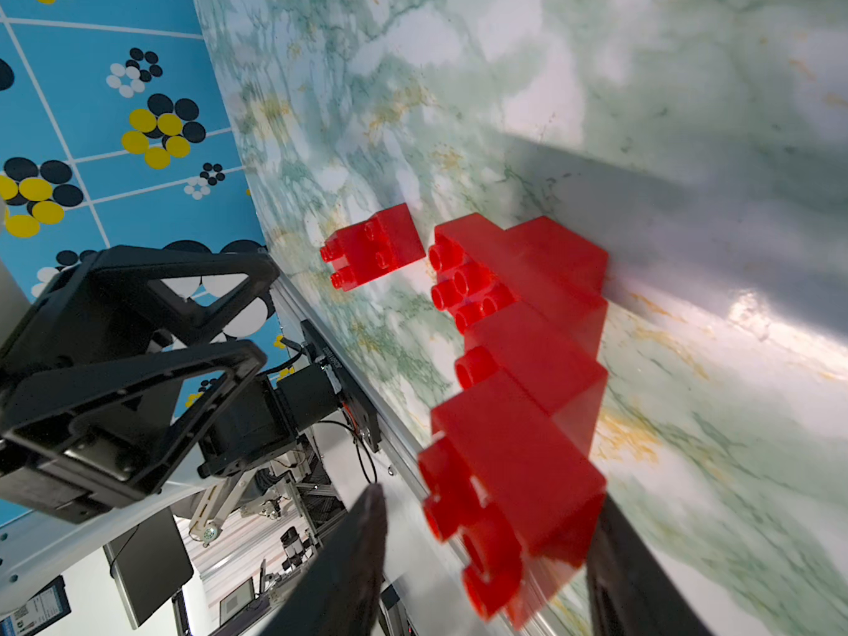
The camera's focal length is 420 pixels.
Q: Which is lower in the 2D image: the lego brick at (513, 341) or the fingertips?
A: the fingertips
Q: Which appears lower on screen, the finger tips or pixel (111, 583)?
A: pixel (111, 583)
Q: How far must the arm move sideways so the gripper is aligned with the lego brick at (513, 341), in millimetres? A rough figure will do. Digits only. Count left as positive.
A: -9
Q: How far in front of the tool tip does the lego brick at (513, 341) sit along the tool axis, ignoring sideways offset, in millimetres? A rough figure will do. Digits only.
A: 19
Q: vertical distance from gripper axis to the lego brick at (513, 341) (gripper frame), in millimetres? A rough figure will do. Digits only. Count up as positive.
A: +30
